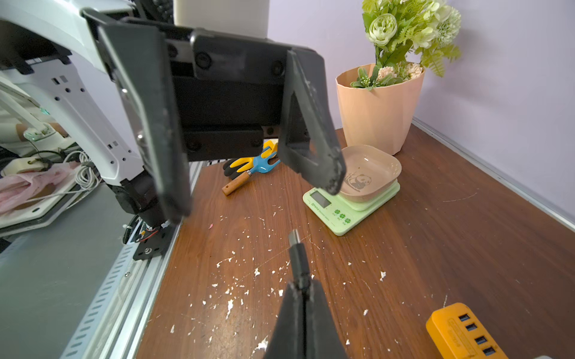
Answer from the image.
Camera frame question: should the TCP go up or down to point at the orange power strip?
down
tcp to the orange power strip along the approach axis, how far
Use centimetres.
6.6 centimeters
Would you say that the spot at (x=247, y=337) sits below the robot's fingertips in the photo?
yes
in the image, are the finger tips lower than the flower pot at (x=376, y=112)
yes
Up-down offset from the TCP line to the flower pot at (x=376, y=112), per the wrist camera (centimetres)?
up by 1.6 centimeters
